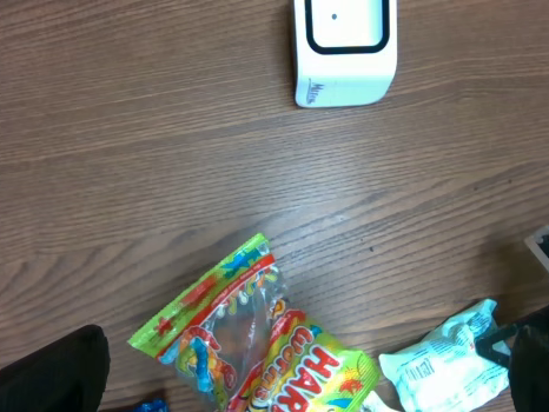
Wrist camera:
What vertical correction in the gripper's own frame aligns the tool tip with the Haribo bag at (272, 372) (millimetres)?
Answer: 167 millimetres down.
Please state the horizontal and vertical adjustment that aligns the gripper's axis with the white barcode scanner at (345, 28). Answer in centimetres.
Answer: 3.5 centimetres right, 7.0 centimetres up.
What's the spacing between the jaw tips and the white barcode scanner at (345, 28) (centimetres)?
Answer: 29.9 centimetres.
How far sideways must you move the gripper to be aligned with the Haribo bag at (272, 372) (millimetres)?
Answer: 24 millimetres left.
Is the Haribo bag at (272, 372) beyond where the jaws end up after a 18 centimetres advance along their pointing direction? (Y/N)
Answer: N.
